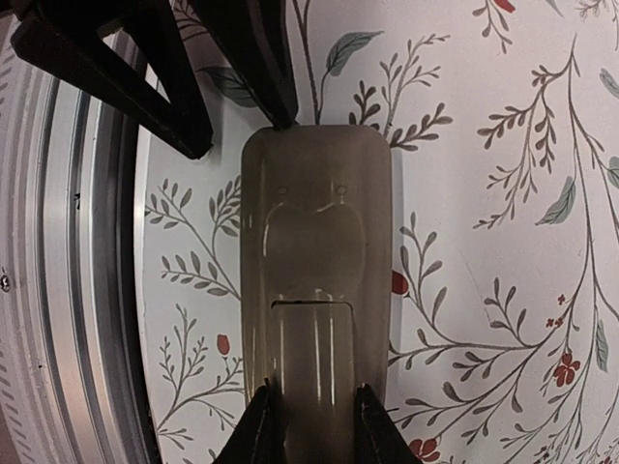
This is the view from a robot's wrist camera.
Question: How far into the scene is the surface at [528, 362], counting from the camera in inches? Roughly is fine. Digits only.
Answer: 4

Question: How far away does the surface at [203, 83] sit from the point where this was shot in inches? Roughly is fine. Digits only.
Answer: 5

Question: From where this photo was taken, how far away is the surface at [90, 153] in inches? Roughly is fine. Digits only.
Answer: 5

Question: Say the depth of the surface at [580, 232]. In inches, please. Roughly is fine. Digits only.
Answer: 4

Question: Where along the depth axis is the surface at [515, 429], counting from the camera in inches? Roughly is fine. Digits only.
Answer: 4

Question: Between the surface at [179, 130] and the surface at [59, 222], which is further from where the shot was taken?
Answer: surface at [59, 222]

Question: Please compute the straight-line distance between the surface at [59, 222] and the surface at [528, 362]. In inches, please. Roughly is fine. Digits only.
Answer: 9

